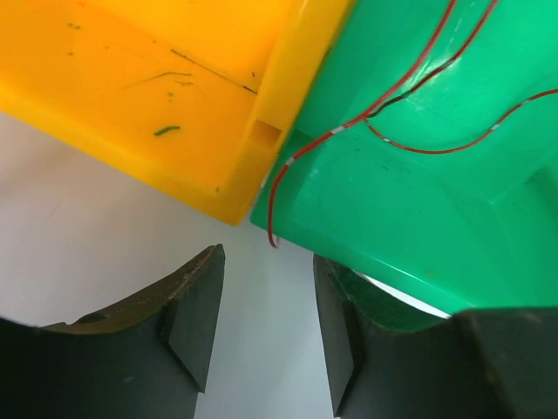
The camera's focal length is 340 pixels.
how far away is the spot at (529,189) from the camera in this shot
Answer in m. ~0.164 meters.
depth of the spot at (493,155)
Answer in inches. ~6.3 inches.
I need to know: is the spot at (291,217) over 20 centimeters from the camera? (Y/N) N.
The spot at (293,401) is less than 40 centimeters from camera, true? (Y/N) Y.
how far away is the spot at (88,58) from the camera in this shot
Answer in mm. ~123 millimeters.
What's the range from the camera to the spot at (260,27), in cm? ~14.1 centimeters.
